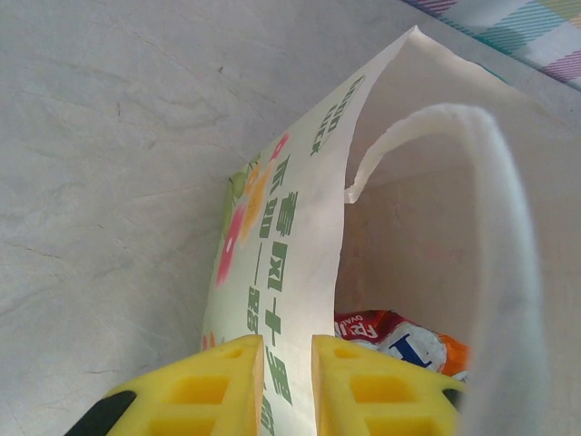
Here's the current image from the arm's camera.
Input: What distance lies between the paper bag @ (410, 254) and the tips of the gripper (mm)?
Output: 222 mm
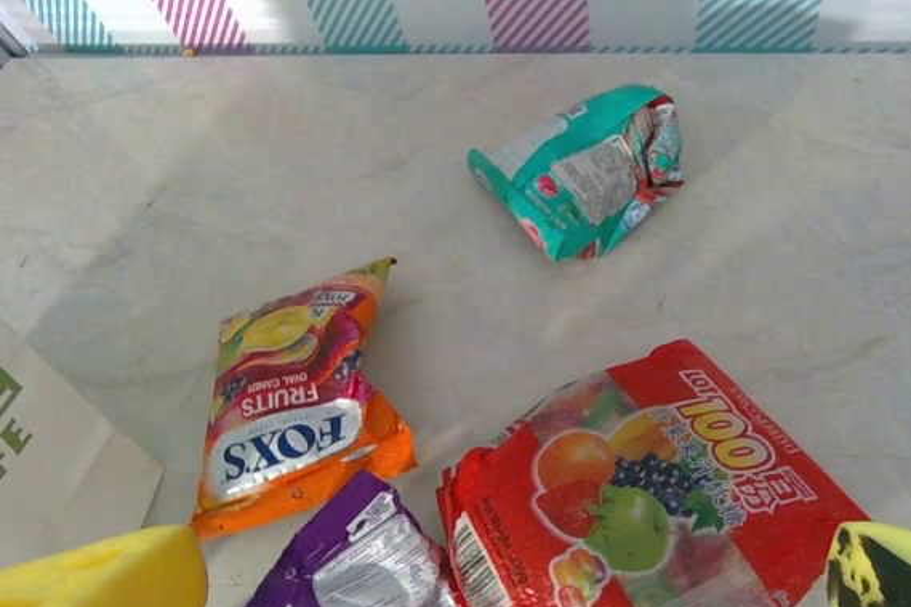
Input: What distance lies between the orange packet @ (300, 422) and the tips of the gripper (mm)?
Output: 285 mm
